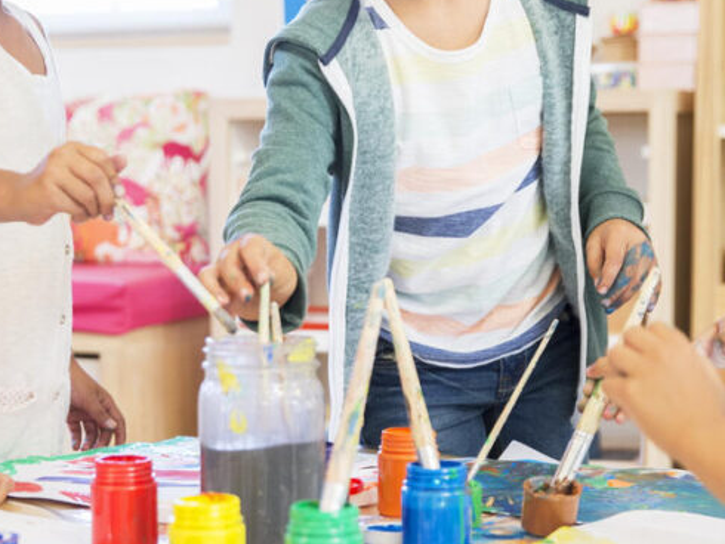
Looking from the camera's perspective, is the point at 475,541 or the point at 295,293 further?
the point at 295,293

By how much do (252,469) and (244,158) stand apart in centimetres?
255

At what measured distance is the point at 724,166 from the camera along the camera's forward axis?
3.17m

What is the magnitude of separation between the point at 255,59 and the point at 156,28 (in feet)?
1.00

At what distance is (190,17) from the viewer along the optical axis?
3.88m

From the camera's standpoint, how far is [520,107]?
1599 millimetres

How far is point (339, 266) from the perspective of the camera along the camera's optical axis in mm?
1573

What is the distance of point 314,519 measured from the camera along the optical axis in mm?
936

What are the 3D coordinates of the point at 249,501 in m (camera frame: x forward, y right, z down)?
(1.06, -0.08, 0.17)

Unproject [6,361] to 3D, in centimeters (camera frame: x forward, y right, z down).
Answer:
(168, -40, 10)

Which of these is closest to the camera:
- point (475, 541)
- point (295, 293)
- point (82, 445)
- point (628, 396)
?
point (628, 396)

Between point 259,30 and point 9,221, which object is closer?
point 9,221

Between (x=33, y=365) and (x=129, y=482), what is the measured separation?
2.09ft

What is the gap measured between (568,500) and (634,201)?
51cm

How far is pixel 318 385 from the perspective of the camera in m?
1.11

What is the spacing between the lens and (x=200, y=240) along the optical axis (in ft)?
11.9

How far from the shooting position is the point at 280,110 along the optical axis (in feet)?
5.03

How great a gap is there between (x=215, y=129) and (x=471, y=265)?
202cm

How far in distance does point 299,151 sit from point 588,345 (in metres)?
0.37

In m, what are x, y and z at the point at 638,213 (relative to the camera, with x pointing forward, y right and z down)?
(1.59, 0.29, -0.06)

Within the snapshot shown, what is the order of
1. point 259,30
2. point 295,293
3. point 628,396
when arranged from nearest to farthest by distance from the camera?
point 628,396 → point 295,293 → point 259,30

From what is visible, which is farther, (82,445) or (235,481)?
(82,445)

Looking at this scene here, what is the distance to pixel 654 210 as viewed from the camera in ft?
10.4
